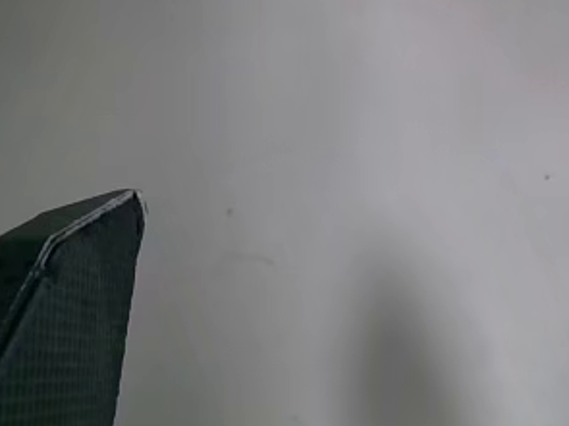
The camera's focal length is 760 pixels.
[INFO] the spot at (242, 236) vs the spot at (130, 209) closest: the spot at (130, 209)
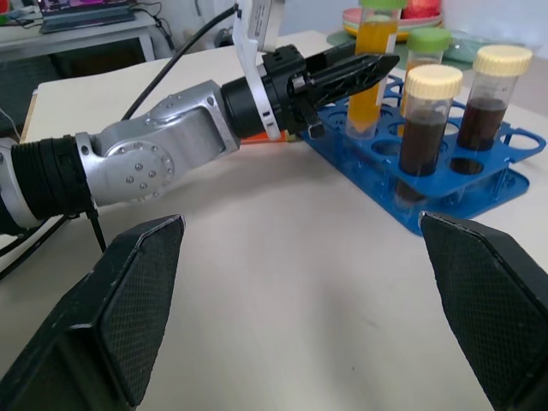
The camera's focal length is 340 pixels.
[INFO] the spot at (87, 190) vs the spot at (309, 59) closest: the spot at (87, 190)
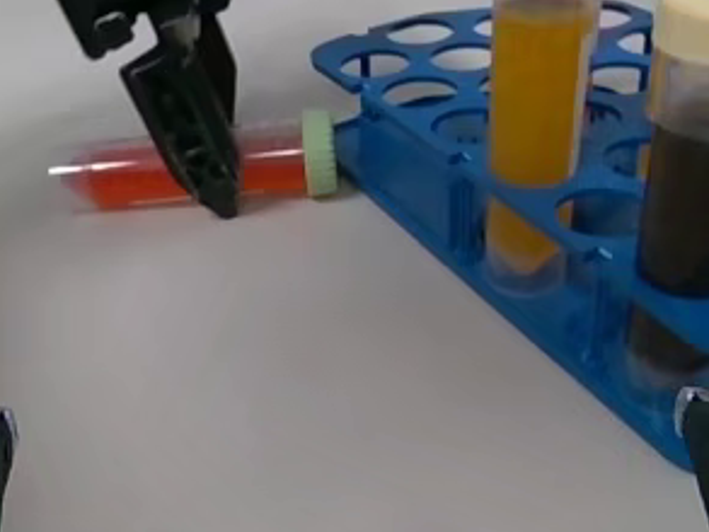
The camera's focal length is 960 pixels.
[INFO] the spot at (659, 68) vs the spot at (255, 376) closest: the spot at (659, 68)
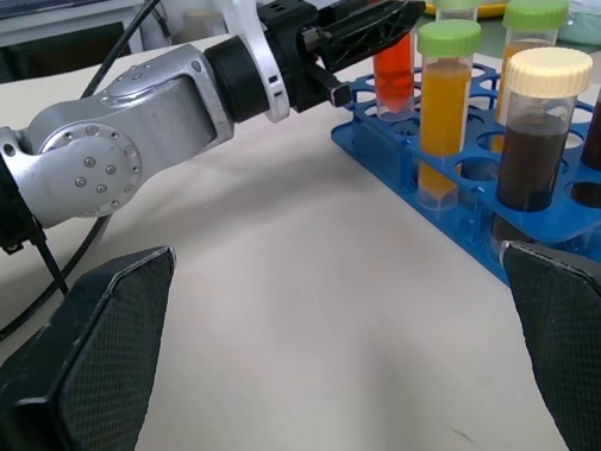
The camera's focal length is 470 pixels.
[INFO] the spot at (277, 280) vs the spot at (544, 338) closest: the spot at (544, 338)
